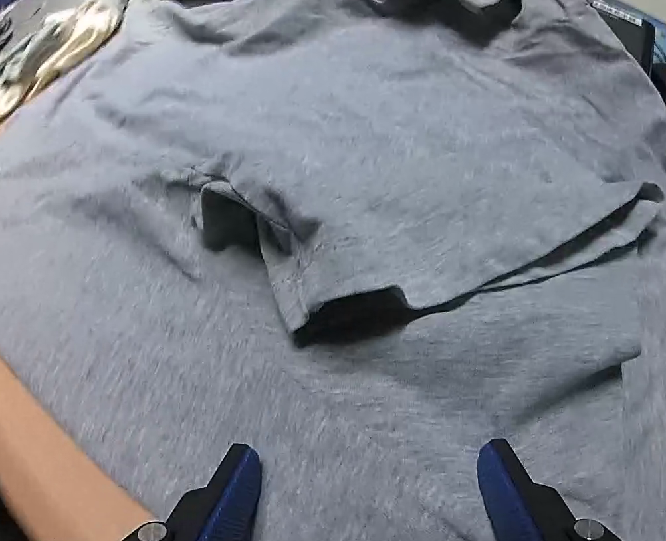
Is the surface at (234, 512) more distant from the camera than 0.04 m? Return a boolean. true
